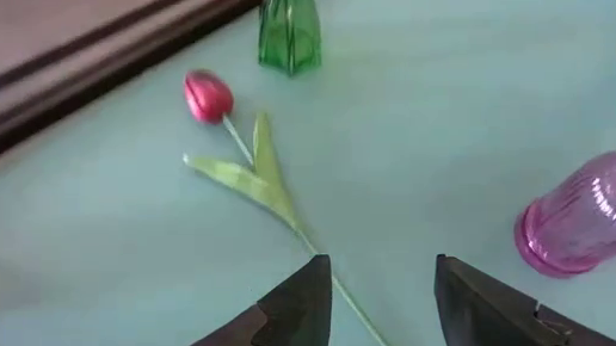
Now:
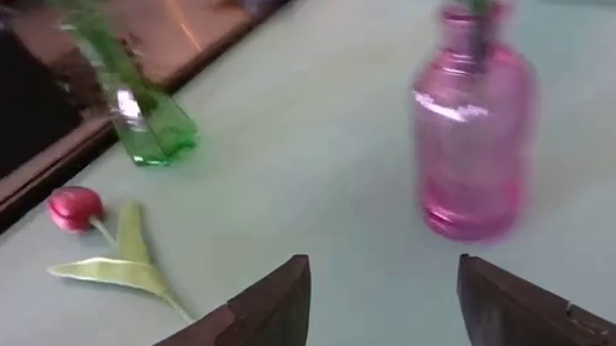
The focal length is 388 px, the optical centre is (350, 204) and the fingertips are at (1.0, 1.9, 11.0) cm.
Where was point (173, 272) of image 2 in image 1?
[300, 205]
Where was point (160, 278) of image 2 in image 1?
[292, 210]
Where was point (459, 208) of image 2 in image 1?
[549, 250]
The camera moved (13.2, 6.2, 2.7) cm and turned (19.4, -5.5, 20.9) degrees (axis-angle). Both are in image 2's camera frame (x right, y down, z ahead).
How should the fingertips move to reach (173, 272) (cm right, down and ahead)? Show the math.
In image 1: (300, 205)
Lens distortion: small
With the camera's turn undone = (300, 205) rotated by (-19.4, 5.5, -20.9) degrees = (364, 351)
Parallax in x = 364 - 173 = 191 px
Pixels from centre = 364 - 350 = 14 px
Depth = (focal length × move right - pixels from centre × move ahead) / parallax = (388 × 13.2 - 14 × 2.7) / 191 = (5121.6 - 37.8) / 191 = 5083.8 / 191 = 26.6 cm
Right of the camera = (x - centre x) × depth / focal length = (173 - 350) × 26.6 / 388 = -12.1 cm
Down from the camera = (y - centre y) × depth / focal length = (272 - 204) × 26.6 / 388 = 4.7 cm
From the fingertips = (right, down, depth) - fingertips = (-12.1, 4.7, 26.6) - (1.0, 1.9, 11.0) = (-13.1, 2.8, 15.6) cm
Between the fingers? no
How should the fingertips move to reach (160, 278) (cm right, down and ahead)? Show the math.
In image 1: (292, 210)
Lens distortion: small
With the camera's turn undone = (292, 210) rotated by (-19.4, 5.5, -20.9) degrees = (358, 359)
Parallax in x = 358 - 160 = 198 px
Pixels from centre = 358 - 350 = 8 px
Depth = (focal length × move right - pixels from centre × move ahead) / parallax = (388 × 13.2 - 8 × 2.7) / 198 = (5121.6 - 21.6) / 198 = 5100 / 198 = 25.8 cm
Right of the camera ≈ -12.8 cm
Down from the camera ≈ 5.0 cm
From the fingertips = (right, down, depth) - fingertips = (-12.8, 5.0, 25.8) - (1.0, 1.9, 11.0) = (-13.8, 3.1, 14.8) cm
Between the fingers? no
